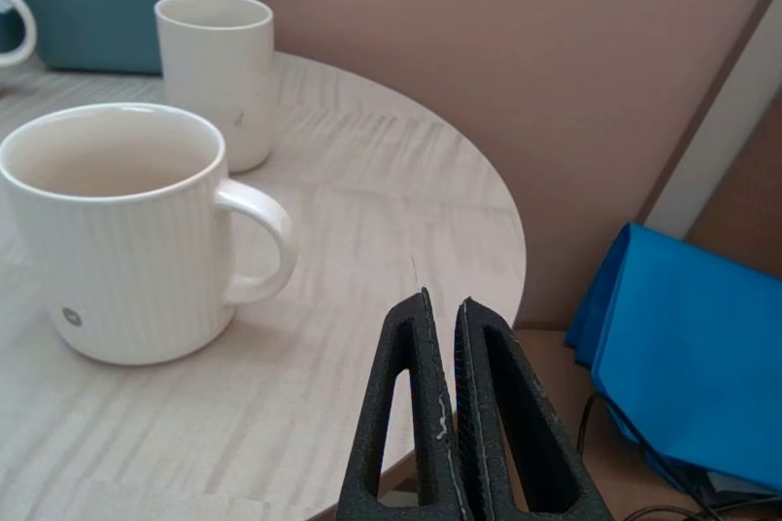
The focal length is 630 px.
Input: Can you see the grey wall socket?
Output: no
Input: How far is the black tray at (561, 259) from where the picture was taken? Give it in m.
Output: no black tray in view
